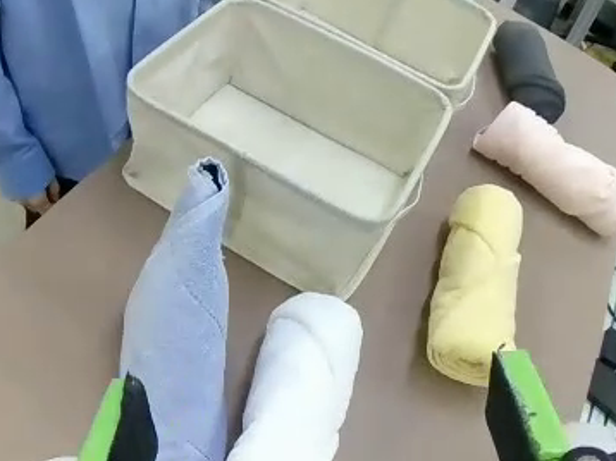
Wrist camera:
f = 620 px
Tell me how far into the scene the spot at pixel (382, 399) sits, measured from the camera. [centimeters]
The camera is 58.3 cm from the spot at pixel (382, 399).
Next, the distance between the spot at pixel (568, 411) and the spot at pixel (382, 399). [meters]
Roughly 0.219 m.
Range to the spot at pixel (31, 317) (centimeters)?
Close to 53.7 cm.
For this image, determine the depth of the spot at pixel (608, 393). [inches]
It's about 31.9 in away.
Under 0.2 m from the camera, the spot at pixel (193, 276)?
no
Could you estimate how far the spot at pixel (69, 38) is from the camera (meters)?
Roughly 0.685 m.
